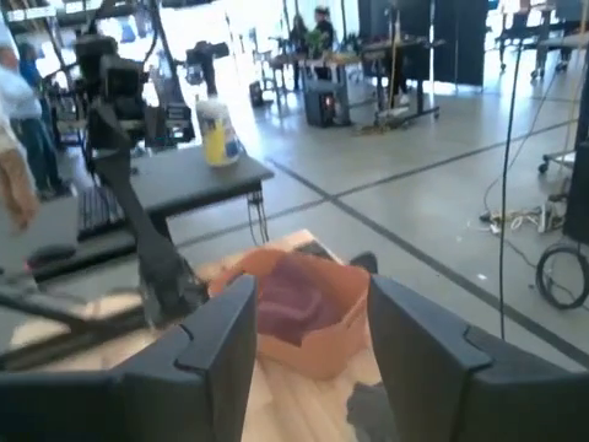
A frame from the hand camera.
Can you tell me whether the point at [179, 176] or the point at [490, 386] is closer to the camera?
the point at [490, 386]
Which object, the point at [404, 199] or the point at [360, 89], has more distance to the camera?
the point at [360, 89]
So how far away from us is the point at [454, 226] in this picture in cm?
261 cm
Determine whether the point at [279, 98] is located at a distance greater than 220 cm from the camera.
yes
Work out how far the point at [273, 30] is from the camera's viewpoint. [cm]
486 cm
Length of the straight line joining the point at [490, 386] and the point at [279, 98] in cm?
553 cm
